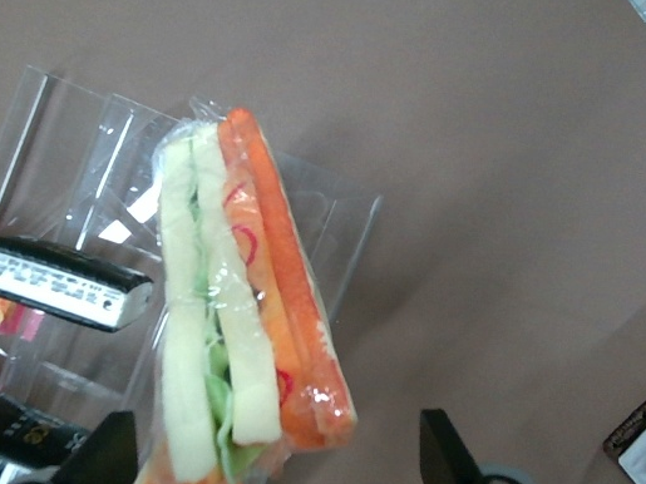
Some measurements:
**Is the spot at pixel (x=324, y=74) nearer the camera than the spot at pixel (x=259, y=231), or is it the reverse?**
Comparing the spot at pixel (x=324, y=74) and the spot at pixel (x=259, y=231), the smaller distance from the camera belongs to the spot at pixel (x=259, y=231).

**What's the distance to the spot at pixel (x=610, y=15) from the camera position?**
The camera is separated from the spot at pixel (x=610, y=15) by 38.8 centimeters.

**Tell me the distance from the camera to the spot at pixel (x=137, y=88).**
The spot at pixel (x=137, y=88) appears at a camera distance of 36.0 centimeters.

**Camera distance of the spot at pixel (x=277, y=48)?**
The z-distance from the camera to the spot at pixel (x=277, y=48) is 36.7 centimeters.

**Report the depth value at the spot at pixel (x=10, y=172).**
In this image, the depth of the spot at pixel (x=10, y=172) is roughly 35.5 centimeters.

